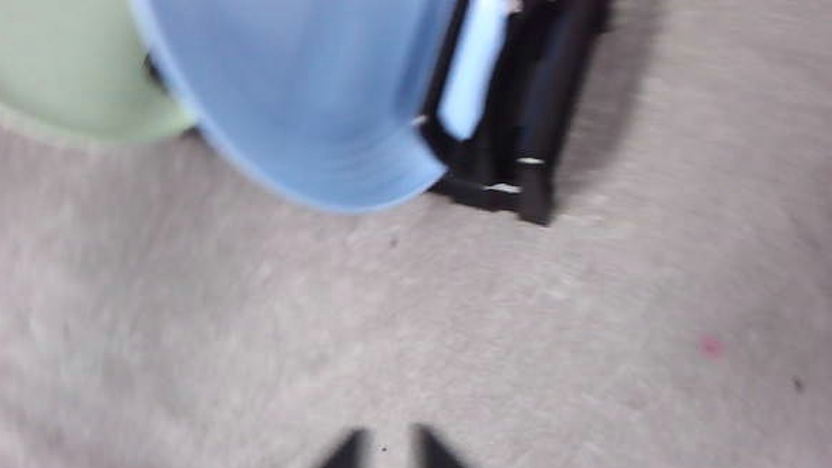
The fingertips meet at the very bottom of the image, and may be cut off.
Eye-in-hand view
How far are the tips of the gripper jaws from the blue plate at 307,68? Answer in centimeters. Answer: 20.4 centimeters
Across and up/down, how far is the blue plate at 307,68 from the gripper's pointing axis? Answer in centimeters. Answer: left: 3.5 centimeters / up: 6.2 centimeters
